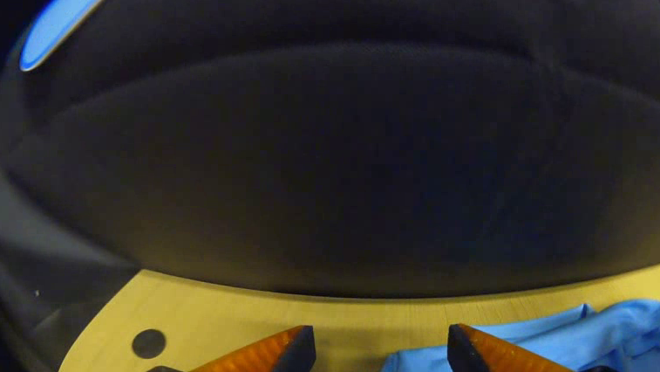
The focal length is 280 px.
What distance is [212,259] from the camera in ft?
0.817

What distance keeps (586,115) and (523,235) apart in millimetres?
105

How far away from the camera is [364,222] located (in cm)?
17.5

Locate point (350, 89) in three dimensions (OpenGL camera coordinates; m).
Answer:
(0.007, 0.049, -0.119)

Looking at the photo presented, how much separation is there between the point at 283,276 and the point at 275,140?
0.156 metres

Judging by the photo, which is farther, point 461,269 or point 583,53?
point 461,269

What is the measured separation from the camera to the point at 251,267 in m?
0.245

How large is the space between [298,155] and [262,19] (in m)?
0.081

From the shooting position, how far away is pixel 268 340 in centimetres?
11.9

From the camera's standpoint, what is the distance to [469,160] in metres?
0.131

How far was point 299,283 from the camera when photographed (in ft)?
0.822

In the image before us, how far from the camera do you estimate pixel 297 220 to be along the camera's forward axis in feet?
0.602

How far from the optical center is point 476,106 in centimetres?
11.2

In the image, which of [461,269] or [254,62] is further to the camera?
[461,269]

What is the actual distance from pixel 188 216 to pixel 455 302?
264 mm

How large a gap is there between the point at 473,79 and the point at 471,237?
4.67 inches

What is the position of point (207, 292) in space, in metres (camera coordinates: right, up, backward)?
(-0.160, -0.142, -0.305)

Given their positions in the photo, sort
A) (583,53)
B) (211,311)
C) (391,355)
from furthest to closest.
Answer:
1. (211,311)
2. (391,355)
3. (583,53)

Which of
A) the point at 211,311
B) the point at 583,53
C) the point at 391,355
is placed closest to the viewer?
the point at 583,53

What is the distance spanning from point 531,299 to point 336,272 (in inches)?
8.28

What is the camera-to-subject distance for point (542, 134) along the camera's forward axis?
11.2 centimetres

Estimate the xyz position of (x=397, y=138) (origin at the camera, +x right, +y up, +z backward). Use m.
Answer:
(0.031, 0.026, -0.131)

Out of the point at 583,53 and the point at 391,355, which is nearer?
the point at 583,53
